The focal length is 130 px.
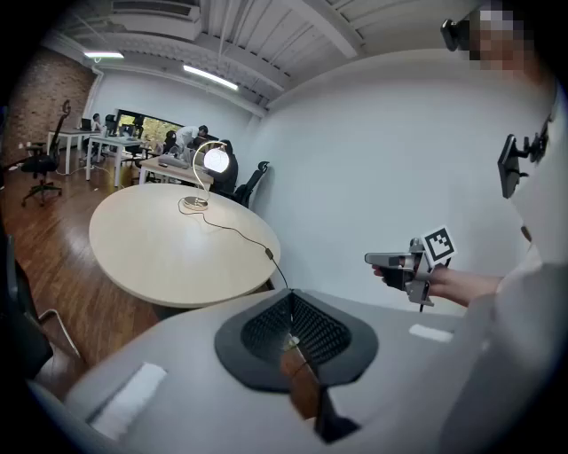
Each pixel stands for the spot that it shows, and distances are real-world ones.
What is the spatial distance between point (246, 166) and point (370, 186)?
276.7 cm

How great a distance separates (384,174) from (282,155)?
132.6cm

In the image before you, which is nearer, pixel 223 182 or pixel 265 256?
pixel 265 256

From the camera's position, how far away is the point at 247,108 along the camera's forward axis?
2.662 m

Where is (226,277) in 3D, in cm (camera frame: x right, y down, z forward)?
(-19.8, 17.0, 41.3)

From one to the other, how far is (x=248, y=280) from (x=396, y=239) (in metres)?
0.727

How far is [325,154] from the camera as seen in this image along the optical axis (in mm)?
1077

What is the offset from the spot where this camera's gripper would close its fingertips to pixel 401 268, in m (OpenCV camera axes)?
(0.241, 0.037, 0.120)

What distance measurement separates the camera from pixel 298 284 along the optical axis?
105.4cm

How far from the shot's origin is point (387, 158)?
661mm

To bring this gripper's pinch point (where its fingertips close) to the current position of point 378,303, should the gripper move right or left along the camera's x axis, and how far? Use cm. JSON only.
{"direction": "right", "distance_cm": 48.9}

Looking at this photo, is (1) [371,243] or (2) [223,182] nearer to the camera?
(1) [371,243]

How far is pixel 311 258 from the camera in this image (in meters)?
1.012

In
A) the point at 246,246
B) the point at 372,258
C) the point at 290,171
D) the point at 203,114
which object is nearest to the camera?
the point at 372,258

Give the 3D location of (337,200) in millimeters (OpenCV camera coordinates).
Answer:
(370, -183, 917)

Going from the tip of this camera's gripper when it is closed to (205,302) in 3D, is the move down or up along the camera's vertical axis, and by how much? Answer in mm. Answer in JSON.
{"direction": "down", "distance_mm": 151}

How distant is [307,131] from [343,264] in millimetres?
1432

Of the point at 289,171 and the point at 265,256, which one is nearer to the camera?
the point at 265,256

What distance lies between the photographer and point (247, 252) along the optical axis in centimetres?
58.7

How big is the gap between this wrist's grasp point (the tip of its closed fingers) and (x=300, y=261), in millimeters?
1016

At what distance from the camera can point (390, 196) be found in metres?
0.639

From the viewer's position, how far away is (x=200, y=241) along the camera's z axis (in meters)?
0.490

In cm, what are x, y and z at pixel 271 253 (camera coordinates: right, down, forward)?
(-7.1, 12.9, 63.3)

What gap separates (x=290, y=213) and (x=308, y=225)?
0.278 metres

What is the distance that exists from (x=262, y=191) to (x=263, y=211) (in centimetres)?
33.7

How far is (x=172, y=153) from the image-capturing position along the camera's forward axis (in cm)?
156.4

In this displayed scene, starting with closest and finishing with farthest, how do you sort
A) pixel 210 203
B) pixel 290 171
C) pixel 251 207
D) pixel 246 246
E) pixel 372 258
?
pixel 372 258, pixel 246 246, pixel 210 203, pixel 290 171, pixel 251 207
